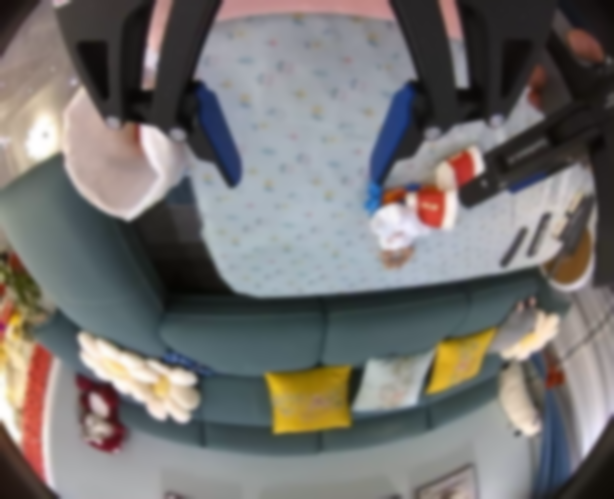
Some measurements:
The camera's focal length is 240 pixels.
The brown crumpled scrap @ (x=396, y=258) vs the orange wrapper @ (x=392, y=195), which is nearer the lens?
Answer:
orange wrapper
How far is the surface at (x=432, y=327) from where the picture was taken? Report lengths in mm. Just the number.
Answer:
918
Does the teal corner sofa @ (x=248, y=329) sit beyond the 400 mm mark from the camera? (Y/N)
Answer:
Y
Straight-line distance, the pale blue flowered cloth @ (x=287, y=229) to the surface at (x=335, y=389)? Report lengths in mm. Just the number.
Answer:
1000
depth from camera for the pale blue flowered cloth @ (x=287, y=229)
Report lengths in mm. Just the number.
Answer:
422
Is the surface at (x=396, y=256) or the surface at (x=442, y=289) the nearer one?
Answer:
surface at (x=396, y=256)
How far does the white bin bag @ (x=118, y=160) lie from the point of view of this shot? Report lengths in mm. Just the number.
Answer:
370
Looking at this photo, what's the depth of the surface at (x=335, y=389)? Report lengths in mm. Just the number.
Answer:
1034
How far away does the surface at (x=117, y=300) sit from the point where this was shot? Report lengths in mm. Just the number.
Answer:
620
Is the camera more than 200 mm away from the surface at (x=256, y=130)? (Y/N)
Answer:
Y
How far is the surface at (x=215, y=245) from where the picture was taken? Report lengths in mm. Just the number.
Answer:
434
